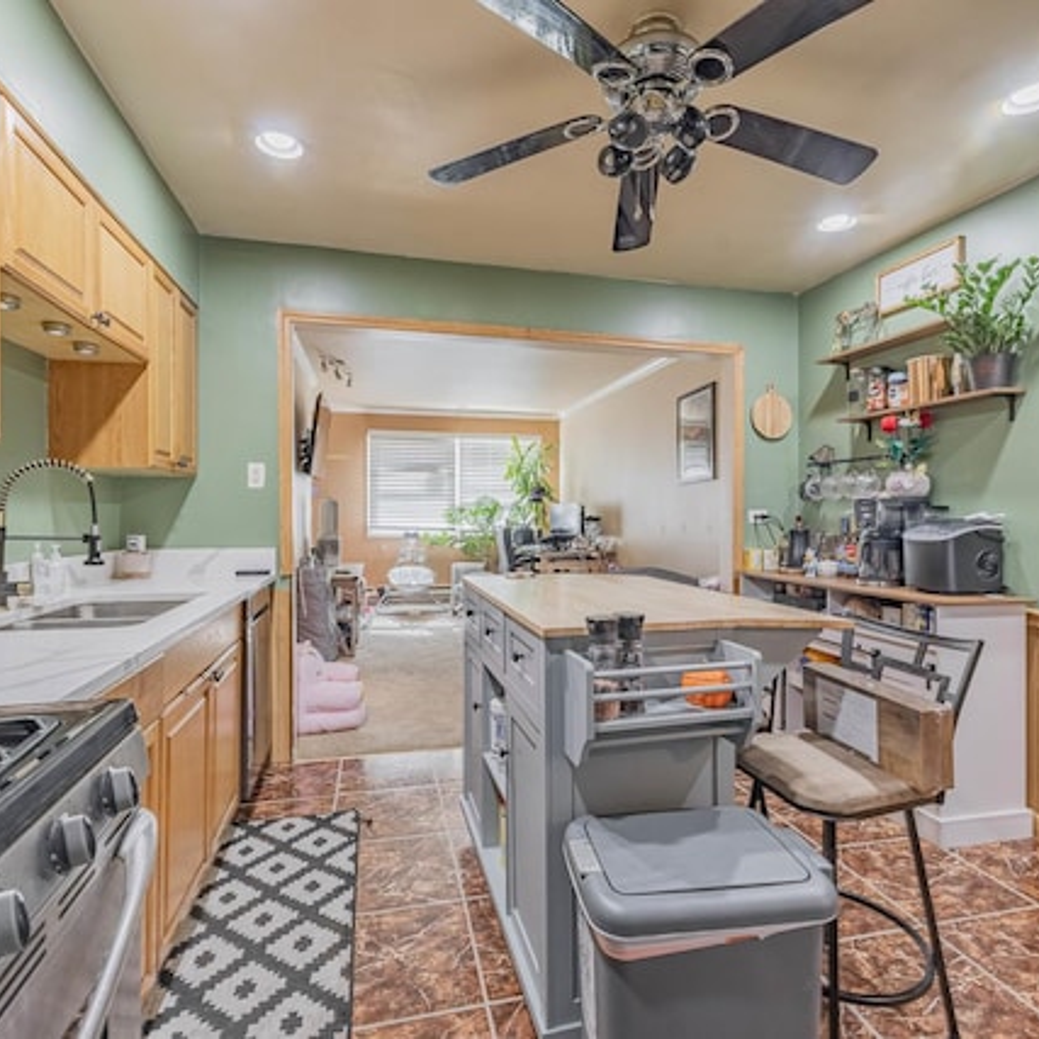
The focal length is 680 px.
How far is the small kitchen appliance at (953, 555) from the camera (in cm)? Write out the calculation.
Edge pixels: (902, 555), (1005, 555)
Physical size ~ 39.4 cm
Apparent size = 1005 - 902 = 103 px
Depth = focal length * physical size / apparent size = 680 * 39.4 / 103 = 260.1 cm
